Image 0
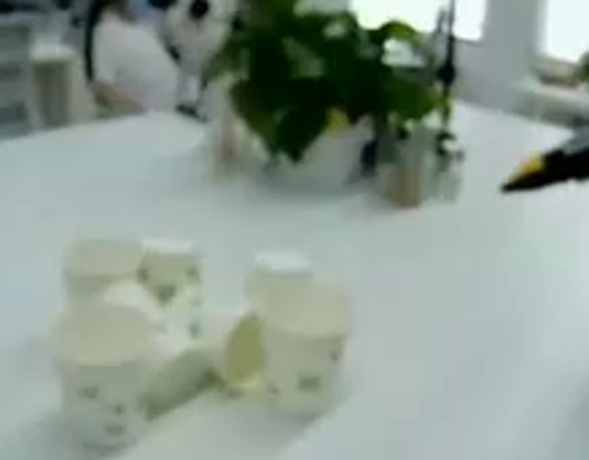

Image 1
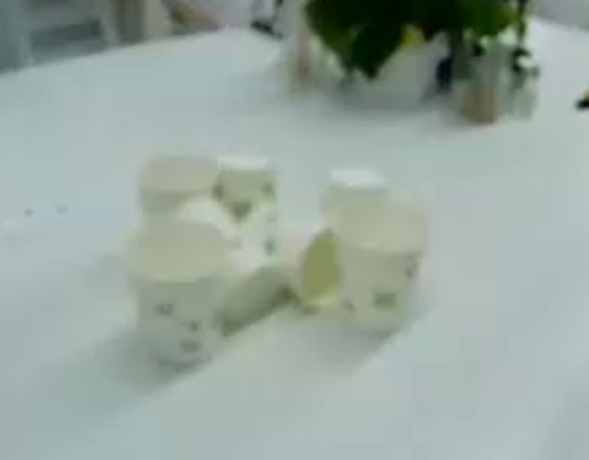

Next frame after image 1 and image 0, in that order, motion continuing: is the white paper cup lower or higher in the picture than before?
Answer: lower
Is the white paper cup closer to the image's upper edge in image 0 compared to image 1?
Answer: no
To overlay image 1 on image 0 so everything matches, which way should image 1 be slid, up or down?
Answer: down
